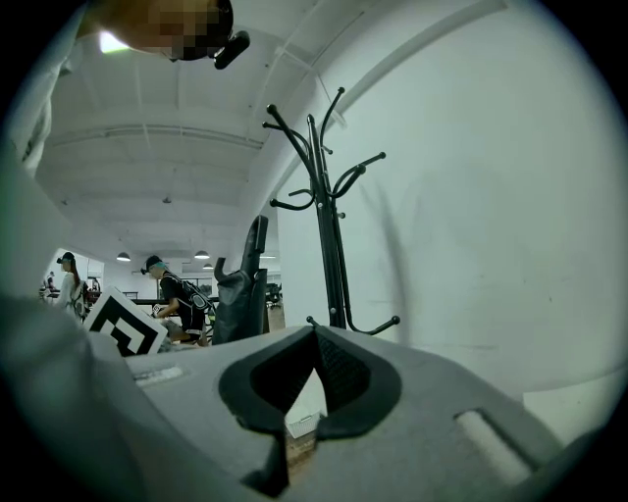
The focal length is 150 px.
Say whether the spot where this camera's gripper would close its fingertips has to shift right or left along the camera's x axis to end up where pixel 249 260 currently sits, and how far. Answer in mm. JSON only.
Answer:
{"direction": "left", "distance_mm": 89}

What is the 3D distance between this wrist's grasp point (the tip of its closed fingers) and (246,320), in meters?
0.102

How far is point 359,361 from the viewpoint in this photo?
0.201ft

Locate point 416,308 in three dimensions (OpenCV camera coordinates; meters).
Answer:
(0.352, 0.199, 0.432)

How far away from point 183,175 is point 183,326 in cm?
311.3

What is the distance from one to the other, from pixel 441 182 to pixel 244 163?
3312mm

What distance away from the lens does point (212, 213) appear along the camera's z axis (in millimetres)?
3899

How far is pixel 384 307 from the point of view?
0.538 meters

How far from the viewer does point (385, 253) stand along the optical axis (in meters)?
0.549

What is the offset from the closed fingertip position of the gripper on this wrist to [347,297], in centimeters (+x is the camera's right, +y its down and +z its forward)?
(8.6, 5.8, 22.9)

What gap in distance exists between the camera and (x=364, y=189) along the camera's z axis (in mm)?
635

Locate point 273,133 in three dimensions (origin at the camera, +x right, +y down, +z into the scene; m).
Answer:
(-0.612, -1.748, 1.837)

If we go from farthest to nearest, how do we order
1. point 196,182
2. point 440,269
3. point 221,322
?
point 196,182 → point 440,269 → point 221,322

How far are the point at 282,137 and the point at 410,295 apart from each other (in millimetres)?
2042

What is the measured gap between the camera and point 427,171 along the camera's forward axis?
1.327 feet

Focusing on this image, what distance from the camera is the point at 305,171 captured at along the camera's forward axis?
1.129m

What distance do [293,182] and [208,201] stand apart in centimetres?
354.3

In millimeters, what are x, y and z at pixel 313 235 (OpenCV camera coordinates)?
(-5, -100, 991)

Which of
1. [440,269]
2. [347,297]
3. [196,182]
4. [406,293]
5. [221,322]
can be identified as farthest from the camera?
[196,182]

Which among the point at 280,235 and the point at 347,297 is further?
the point at 280,235

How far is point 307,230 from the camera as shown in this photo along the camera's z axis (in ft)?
3.466

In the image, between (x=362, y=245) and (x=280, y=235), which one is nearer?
(x=362, y=245)

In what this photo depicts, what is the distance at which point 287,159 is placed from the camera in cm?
135.1

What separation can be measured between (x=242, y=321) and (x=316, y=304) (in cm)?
82.1

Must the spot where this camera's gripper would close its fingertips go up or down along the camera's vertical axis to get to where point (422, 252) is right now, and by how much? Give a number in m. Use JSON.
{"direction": "up", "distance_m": 0.047}

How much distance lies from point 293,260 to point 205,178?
3.233 m

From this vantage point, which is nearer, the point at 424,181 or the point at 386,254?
the point at 424,181
